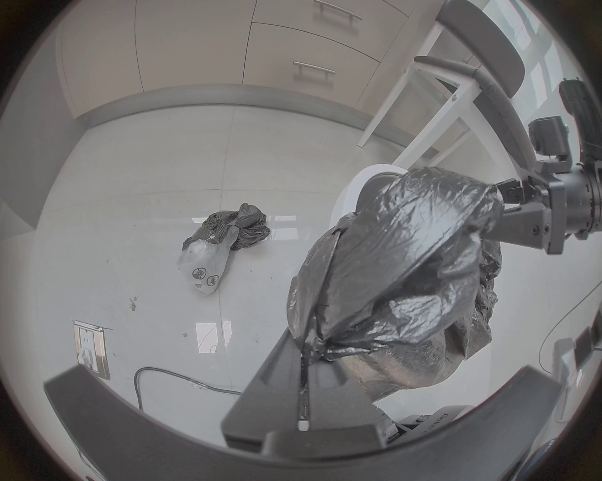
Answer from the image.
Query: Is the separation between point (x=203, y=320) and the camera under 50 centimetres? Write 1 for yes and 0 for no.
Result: 1
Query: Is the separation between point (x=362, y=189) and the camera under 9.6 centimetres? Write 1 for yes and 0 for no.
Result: 0
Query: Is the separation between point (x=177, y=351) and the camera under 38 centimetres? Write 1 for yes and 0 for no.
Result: 1
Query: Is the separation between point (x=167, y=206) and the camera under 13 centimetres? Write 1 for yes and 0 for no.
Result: 0
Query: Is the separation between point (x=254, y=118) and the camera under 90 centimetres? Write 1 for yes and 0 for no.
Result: 1
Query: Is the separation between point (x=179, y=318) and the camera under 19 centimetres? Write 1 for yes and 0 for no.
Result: 0
